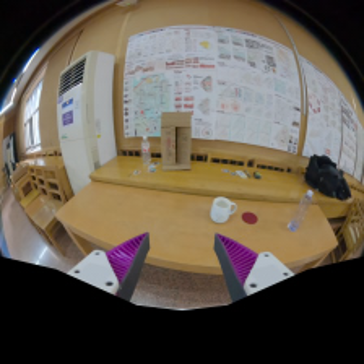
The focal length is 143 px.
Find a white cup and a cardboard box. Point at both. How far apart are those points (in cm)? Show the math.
White cup: pixel (221, 210), depth ≈ 58.6 cm
Cardboard box: pixel (176, 142), depth ≈ 104.9 cm
Gap across the image ≈ 47.2 cm
Depth gap = 104.9 − 58.6 = 46.3 cm
Distance = √(gap across the image² + depth gap²) = √(47.2² + 46.3²) = 66.1 cm
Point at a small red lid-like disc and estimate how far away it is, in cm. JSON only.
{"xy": [250, 215], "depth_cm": 67.4}
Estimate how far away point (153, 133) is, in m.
1.206
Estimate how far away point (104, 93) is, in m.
0.904
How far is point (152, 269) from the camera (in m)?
1.100
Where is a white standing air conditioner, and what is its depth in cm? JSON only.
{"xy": [81, 111], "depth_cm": 78.0}
